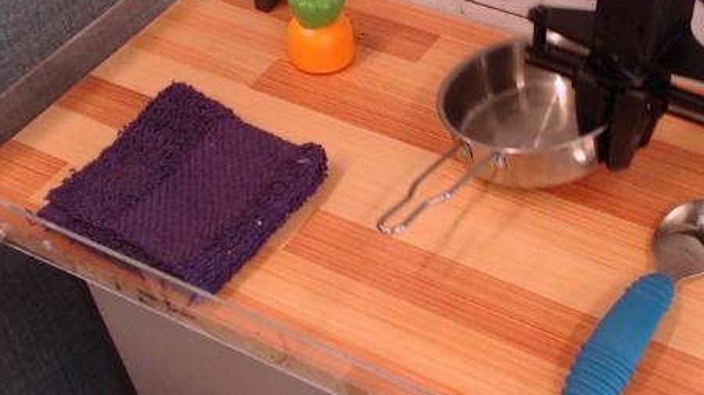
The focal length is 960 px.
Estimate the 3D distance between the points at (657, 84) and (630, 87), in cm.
1.3
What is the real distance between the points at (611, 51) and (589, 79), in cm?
1.9
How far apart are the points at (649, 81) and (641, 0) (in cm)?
4.3
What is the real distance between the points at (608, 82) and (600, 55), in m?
0.013
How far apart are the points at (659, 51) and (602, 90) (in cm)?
3.2
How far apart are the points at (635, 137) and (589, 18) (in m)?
0.059
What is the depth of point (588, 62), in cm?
44.1
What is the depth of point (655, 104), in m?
0.432
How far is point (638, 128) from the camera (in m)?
0.436
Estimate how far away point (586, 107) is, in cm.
44.7
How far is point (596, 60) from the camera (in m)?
0.439
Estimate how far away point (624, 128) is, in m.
0.441
